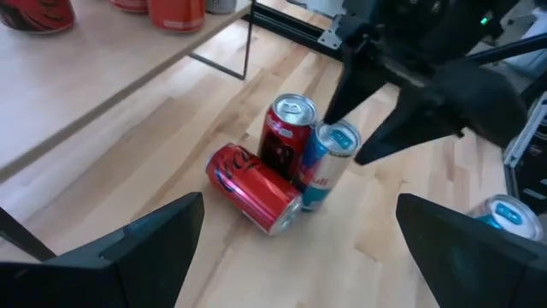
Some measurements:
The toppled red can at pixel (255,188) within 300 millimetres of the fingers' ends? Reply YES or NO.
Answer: YES.
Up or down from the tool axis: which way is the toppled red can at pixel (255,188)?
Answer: Down.
